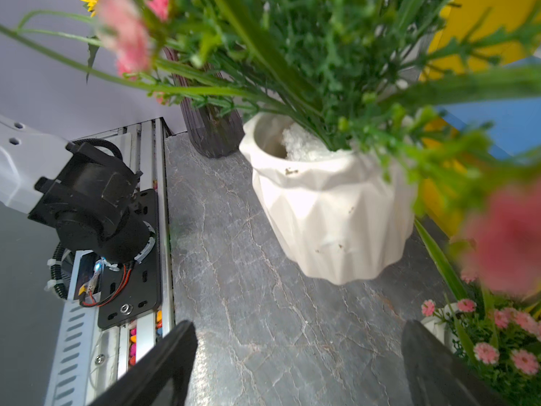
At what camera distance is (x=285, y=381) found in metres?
0.256

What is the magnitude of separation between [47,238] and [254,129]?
460 mm

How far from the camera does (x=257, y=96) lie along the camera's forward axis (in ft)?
0.334

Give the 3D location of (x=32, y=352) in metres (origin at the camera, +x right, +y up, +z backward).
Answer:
(-0.274, -0.162, -0.319)

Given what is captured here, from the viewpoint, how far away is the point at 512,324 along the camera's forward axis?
126 mm

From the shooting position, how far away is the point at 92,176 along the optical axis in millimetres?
274

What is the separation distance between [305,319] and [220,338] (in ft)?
0.334

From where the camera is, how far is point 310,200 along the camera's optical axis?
0.111 m

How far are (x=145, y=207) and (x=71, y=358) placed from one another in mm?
199

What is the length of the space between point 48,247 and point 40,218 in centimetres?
19.9

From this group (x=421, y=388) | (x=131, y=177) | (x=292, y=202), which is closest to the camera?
(x=421, y=388)

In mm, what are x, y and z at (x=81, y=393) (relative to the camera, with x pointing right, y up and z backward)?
(-198, -188, -285)

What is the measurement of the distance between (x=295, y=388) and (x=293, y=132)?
0.248m

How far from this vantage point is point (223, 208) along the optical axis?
406 millimetres

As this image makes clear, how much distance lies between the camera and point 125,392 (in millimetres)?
67

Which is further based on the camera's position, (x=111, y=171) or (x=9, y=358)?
(x=9, y=358)

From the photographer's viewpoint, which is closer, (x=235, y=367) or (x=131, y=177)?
(x=235, y=367)

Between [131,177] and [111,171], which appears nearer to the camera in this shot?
[111,171]

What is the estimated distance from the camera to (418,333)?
80mm

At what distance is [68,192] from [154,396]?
243 mm

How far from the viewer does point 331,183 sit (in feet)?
0.340

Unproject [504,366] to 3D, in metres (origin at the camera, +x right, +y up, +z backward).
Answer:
(0.135, -0.088, -0.128)

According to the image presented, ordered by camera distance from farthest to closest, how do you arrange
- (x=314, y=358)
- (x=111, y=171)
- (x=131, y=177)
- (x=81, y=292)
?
(x=81, y=292) > (x=131, y=177) > (x=111, y=171) > (x=314, y=358)
